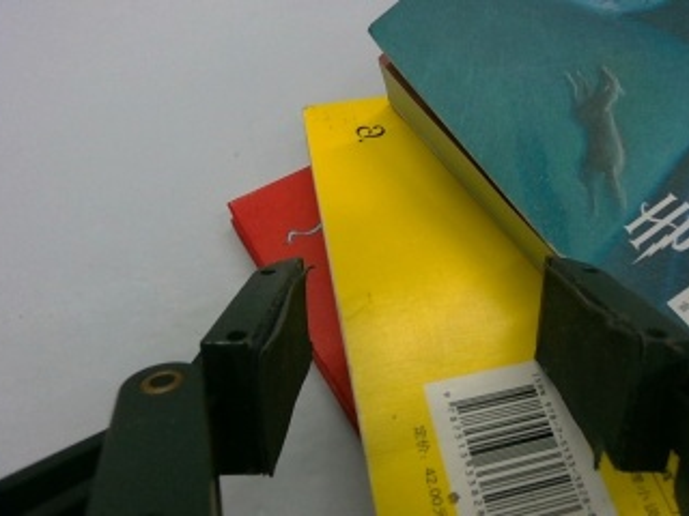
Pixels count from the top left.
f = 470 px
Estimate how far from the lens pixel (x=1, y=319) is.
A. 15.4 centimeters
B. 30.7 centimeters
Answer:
A
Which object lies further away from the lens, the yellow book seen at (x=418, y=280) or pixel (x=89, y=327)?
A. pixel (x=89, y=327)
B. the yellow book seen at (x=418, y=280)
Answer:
A
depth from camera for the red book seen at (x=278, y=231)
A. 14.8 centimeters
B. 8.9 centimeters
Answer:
A
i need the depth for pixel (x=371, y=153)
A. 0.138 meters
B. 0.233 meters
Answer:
A
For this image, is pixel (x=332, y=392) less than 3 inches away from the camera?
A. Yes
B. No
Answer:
B
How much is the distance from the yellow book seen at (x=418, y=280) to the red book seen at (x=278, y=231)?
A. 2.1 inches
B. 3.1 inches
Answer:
A
